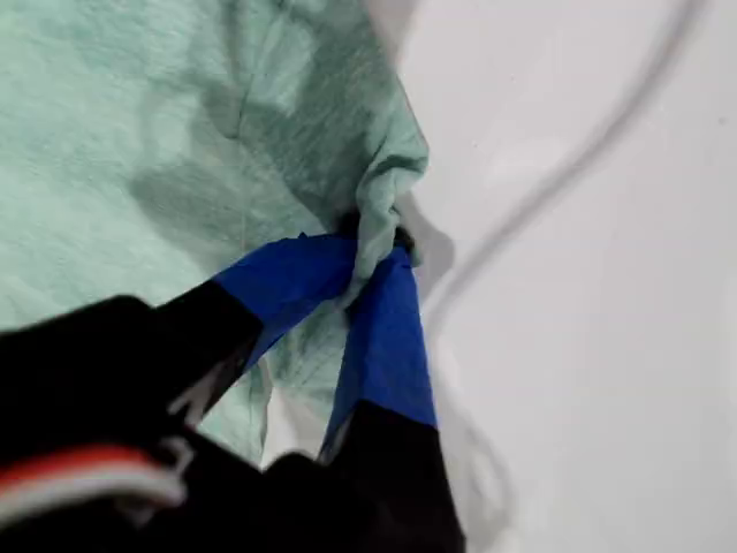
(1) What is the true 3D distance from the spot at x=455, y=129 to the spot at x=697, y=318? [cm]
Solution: About 8.7 centimeters, straight-line.
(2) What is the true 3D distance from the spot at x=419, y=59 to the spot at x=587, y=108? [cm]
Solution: About 4.5 centimeters, straight-line.
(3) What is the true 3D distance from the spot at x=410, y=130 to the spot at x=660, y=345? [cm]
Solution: About 9.9 centimeters, straight-line.
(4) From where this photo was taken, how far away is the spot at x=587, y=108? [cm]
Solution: That's 14.4 centimeters.
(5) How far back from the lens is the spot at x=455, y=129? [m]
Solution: The depth is 0.156 meters.
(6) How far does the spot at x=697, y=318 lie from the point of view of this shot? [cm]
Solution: About 16.2 centimeters.
